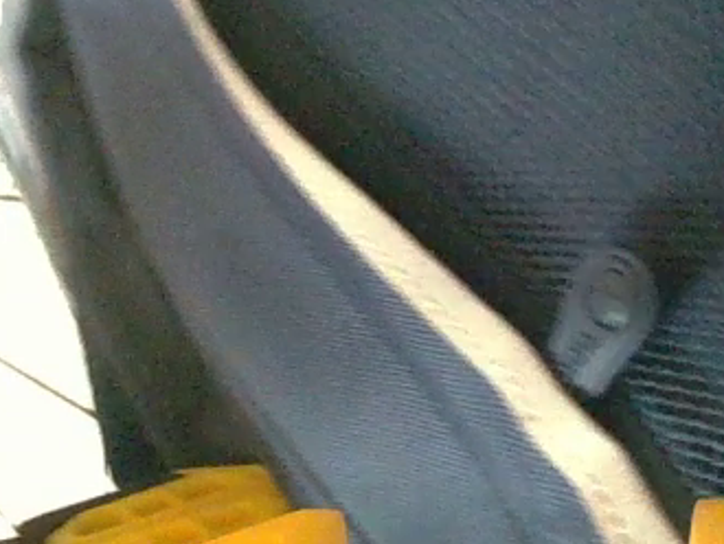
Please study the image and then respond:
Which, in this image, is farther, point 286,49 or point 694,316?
point 286,49

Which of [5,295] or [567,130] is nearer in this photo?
[567,130]

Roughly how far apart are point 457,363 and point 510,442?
0.59 inches

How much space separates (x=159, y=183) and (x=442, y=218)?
89mm

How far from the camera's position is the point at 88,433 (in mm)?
447

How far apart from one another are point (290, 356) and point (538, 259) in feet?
0.219

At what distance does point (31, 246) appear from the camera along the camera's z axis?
50.2 cm

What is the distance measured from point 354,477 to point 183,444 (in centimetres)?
9.7

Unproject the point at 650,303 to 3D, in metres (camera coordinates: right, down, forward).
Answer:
(0.038, 0.004, 0.110)

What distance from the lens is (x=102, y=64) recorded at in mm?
221

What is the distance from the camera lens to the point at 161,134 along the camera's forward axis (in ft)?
0.665

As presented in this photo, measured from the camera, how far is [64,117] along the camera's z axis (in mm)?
258

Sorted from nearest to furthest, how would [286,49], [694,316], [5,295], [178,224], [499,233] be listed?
1. [694,316]
2. [499,233]
3. [286,49]
4. [178,224]
5. [5,295]

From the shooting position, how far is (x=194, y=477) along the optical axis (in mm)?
234

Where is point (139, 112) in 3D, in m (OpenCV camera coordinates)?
(-0.051, -0.037, 0.209)

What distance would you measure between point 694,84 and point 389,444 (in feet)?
0.284

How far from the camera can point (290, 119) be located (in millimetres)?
162

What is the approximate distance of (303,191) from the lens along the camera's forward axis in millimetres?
159

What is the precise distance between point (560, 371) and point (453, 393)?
23 mm

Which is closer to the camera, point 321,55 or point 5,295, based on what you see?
point 321,55

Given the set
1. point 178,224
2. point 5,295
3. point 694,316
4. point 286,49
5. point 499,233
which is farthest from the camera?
point 5,295

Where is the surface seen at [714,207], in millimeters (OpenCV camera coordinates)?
(44, -8, 104)

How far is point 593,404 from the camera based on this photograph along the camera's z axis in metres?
0.121
